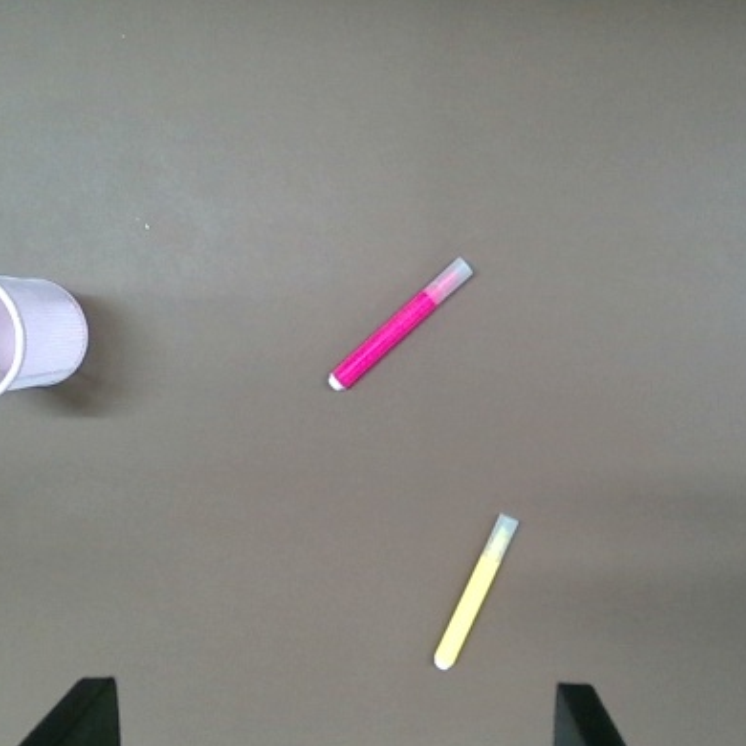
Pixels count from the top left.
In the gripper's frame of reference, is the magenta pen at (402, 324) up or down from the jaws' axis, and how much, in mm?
Up 92 mm.

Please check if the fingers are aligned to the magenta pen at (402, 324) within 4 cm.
Nope.

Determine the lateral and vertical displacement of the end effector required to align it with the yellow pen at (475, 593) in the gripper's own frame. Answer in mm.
Right 79 mm, then down 116 mm.

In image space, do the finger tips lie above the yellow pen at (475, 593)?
Nope.

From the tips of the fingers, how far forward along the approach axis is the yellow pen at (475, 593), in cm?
Around 40.2 cm.

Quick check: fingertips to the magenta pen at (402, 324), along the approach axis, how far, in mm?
Around 399 mm.

